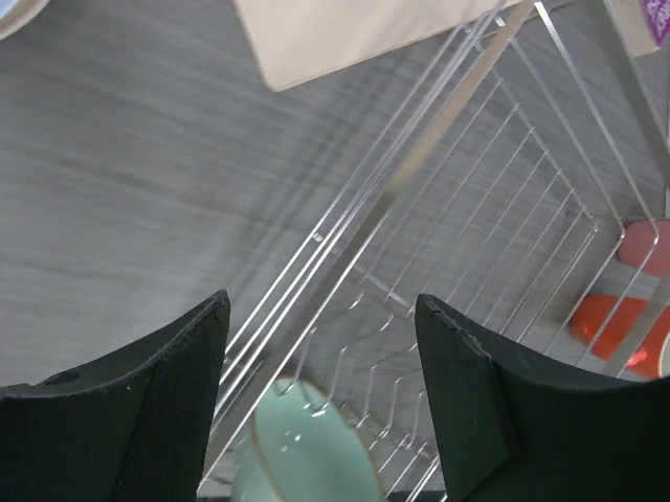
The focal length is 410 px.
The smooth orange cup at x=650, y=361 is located 0.41 meters from the end effector's fingertips.
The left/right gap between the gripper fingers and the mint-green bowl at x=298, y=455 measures 0.02 meters to the left.
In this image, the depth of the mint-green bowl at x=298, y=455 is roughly 0.28 meters.
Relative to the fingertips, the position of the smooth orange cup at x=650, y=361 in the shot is lower.
